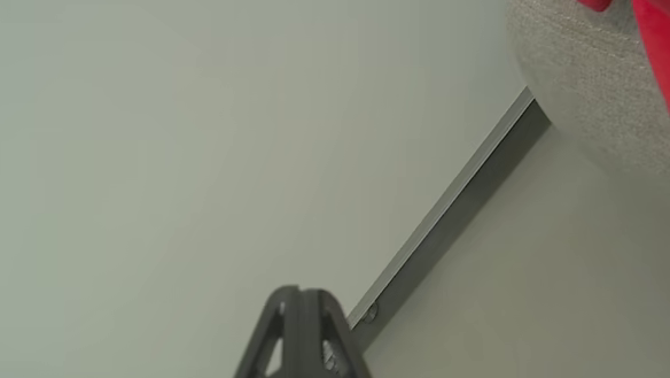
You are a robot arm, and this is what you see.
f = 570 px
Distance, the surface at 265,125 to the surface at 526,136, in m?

It's about 0.355 meters.

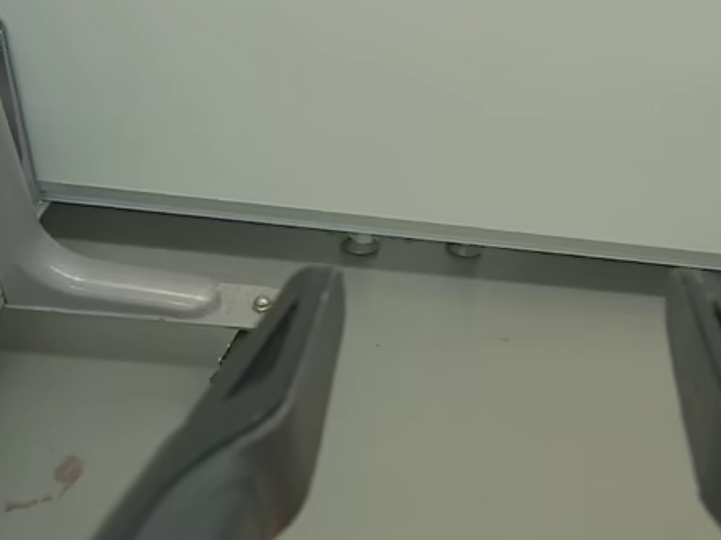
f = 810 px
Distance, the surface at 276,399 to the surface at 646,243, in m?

It's about 0.711 meters.

